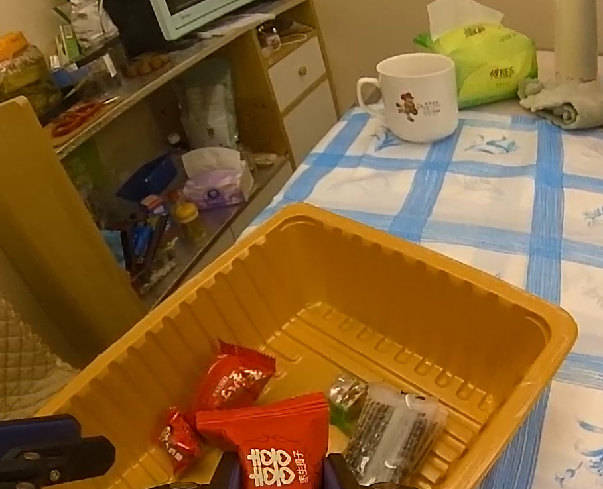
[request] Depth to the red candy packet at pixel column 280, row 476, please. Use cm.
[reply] Depth: 12.2 centimeters.
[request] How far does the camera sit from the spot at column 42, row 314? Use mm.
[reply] Depth: 1068 millimeters.
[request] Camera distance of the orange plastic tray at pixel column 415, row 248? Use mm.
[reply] Roughly 290 millimeters.
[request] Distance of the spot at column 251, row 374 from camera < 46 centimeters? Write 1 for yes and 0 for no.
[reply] 1
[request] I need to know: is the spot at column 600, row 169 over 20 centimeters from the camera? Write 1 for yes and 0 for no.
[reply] 1
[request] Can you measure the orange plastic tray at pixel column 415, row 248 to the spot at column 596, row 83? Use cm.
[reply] Looks like 43.2 centimeters.
